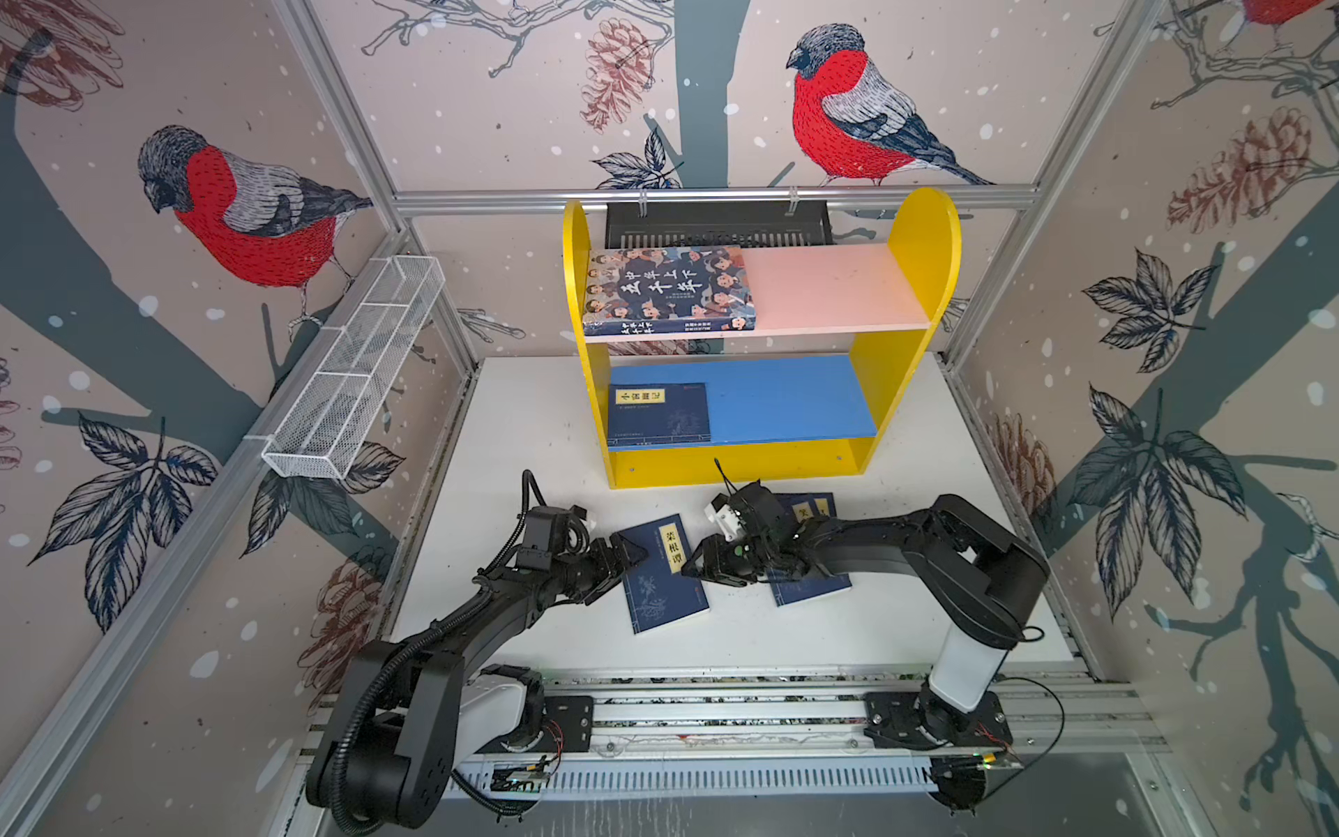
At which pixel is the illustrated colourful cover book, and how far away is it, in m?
(632, 291), 0.716 m
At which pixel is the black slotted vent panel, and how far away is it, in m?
(628, 225), 0.931 m
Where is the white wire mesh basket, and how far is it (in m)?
(353, 360), 0.803 m
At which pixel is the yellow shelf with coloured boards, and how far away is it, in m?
(803, 400), 0.964 m
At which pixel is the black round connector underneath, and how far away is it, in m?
(967, 785), 0.714 m
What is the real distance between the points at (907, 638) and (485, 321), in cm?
106.5
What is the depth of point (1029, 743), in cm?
72.7
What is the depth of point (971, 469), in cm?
103.9
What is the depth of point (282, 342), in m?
0.72
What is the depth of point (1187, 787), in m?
0.70
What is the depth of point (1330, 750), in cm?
53.4
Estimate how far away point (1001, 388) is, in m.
1.10
